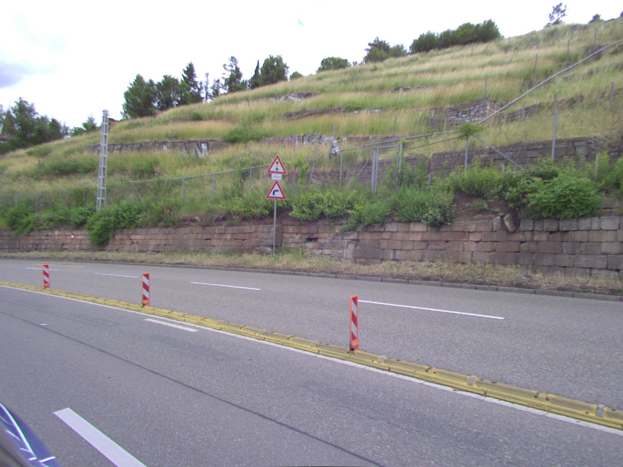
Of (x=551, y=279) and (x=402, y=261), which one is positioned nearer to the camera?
(x=551, y=279)

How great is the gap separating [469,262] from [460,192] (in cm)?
258

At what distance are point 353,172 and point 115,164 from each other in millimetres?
22965

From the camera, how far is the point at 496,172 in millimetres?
11146

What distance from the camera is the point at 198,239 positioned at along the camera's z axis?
18.3 meters

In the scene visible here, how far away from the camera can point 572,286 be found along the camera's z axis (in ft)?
27.8

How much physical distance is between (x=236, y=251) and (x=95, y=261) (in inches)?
397

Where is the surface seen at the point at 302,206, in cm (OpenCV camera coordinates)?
(-36, -103, 1544)

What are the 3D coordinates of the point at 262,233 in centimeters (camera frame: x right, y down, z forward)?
(-199, -1, 1592)

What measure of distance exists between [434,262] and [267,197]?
7000 millimetres

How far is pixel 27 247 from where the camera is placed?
2644cm

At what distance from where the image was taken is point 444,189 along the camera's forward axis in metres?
12.2

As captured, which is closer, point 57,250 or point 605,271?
point 605,271

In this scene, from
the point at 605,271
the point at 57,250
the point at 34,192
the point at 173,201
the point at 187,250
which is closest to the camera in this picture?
the point at 605,271

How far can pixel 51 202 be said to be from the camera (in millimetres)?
27319

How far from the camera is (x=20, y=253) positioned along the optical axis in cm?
2691

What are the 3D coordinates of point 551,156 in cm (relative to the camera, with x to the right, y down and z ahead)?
(608, -190, 961)

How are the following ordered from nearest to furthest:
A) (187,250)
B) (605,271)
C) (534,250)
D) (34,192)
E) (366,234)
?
(605,271), (534,250), (366,234), (187,250), (34,192)

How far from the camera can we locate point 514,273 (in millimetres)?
9575

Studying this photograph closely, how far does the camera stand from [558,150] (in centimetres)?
1172

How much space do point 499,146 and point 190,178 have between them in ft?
63.7

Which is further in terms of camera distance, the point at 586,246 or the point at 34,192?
the point at 34,192

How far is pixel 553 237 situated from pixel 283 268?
28.1ft
